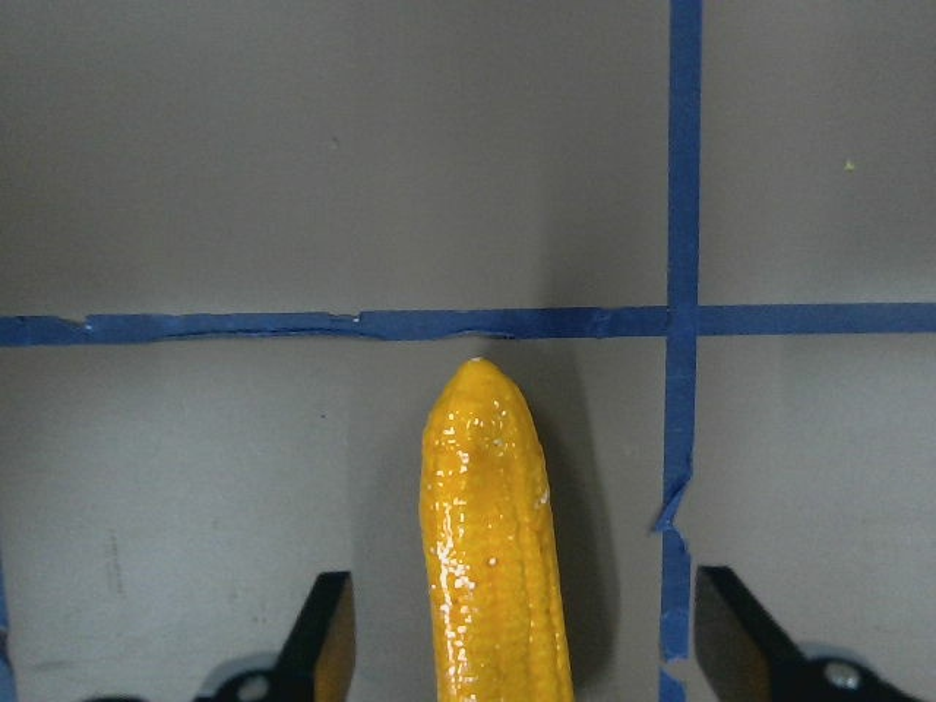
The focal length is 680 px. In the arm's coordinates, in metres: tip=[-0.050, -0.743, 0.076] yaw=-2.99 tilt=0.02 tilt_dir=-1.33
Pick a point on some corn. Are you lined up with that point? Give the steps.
Corn: at (496, 541)
Where the gripper would land: (513, 544)
Offset right in the picture ≈ -0.005 m
Offset up in the picture ≈ 0.001 m
Picture right, in the arm's axes = (cos(yaw), sin(yaw)) = (cos(-2.99), sin(-2.99)) = (-0.989, -0.151)
Picture up, in the arm's axes = (-sin(yaw), cos(yaw)) = (0.151, -0.989)
Move = offset right × picture right + offset up × picture up = -0.005 × (-0.989, -0.151) + 0.001 × (0.151, -0.989) = (0.005, 0.000) m
Target = tip + move = (-0.050, -0.743) + (0.005, 0.000) = (-0.045, -0.743) m
Distance to move = √(0.005² + 0.000²) = 0.005 m
Lined up (within 0.02 m)? 0.005 < 0.02, so yes
